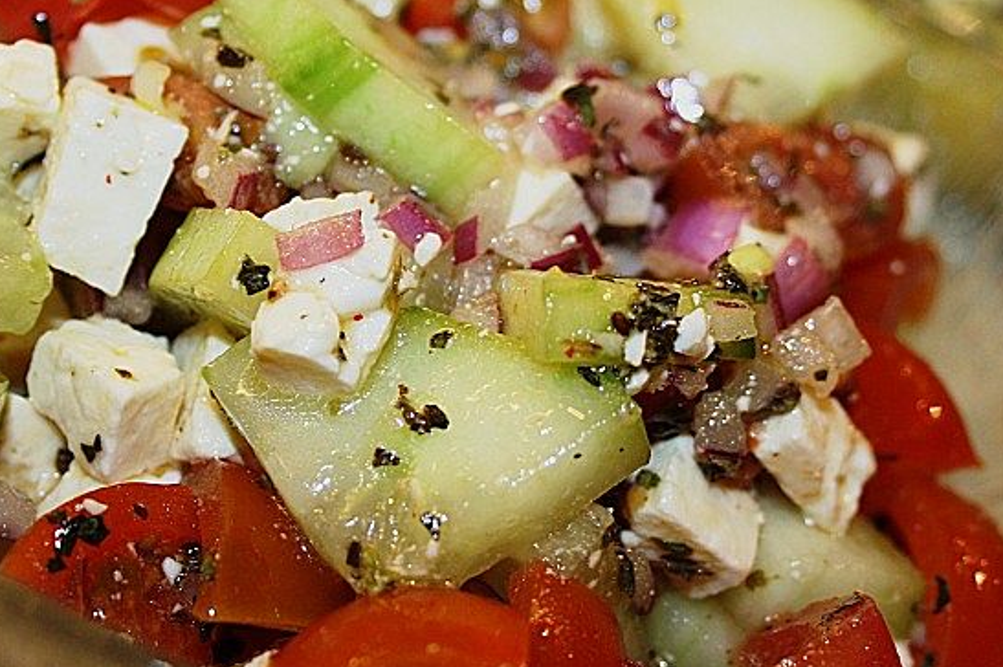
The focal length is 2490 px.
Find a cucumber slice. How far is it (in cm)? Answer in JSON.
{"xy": [433, 451], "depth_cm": 22.5}
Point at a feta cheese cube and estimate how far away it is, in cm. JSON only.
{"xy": [101, 182], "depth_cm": 23.6}
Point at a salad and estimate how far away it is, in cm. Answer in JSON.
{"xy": [406, 334], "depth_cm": 23.2}
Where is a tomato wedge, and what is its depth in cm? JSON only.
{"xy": [406, 666], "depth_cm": 21.0}
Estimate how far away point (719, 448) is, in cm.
24.0
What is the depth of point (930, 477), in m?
0.266
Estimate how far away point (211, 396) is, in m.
0.234
